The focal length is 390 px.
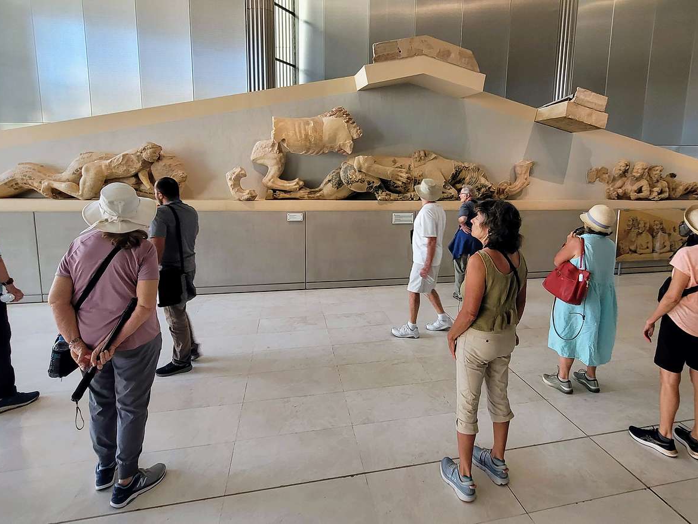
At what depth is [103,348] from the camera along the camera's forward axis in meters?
1.71

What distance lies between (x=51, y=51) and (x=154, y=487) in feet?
37.4

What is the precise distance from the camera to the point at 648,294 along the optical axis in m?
6.29

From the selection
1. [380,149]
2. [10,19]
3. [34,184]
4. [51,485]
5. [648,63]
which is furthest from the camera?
[648,63]

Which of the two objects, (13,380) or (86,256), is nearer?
(86,256)

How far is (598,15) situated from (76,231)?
46.8ft

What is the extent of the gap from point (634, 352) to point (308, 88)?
5.57m

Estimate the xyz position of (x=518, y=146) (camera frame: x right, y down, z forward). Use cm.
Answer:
(310, -211, 728)

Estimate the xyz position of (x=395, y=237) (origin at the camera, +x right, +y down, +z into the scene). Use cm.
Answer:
(76, -41, 644)

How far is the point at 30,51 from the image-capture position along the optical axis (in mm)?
9252

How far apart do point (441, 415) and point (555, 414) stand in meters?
0.81

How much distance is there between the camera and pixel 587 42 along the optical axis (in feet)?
38.1

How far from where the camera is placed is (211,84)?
1009 cm

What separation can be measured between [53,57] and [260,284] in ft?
27.9

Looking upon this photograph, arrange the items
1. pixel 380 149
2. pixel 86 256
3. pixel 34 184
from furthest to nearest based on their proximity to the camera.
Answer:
pixel 380 149 > pixel 34 184 > pixel 86 256

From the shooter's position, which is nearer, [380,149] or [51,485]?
[51,485]

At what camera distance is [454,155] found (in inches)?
277

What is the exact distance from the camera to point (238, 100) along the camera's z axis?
19.8 ft

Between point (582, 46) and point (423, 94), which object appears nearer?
point (423, 94)

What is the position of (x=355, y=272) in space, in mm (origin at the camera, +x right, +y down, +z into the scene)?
(107, 170, 6389)

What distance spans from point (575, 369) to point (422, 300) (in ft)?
7.62

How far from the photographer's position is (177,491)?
2042 millimetres

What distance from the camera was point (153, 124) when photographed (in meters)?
5.78
